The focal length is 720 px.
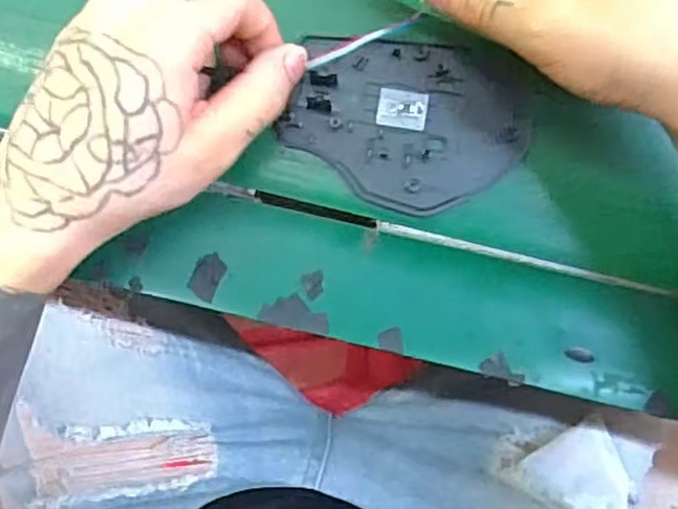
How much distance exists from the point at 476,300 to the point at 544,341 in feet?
0.113

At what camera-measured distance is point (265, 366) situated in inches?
21.35

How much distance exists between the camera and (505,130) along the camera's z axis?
314 millimetres

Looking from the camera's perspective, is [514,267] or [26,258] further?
[514,267]

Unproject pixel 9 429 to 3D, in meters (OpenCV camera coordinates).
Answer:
(-0.223, 0.119, 0.485)

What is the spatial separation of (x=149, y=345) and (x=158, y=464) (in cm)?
8.2

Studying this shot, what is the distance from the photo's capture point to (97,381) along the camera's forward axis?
48.1cm

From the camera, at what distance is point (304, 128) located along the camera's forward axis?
31.5cm

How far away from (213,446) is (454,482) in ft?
0.532

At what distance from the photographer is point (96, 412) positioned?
475 millimetres

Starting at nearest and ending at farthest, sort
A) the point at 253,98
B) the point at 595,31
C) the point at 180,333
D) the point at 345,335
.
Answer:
the point at 595,31 → the point at 253,98 → the point at 345,335 → the point at 180,333

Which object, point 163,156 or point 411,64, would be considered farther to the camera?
point 411,64

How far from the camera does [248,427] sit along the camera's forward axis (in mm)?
487

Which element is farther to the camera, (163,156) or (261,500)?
(261,500)

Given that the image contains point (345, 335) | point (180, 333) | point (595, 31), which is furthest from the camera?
point (180, 333)

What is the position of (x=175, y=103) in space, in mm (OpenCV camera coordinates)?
(-57, -53, 250)

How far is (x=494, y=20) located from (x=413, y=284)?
0.114m

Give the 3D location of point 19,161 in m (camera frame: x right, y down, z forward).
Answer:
(-0.112, -0.033, 0.251)

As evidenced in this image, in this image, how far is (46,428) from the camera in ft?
1.536

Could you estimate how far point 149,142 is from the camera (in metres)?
0.249

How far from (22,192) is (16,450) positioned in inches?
11.71

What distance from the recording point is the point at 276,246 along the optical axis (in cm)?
31.4
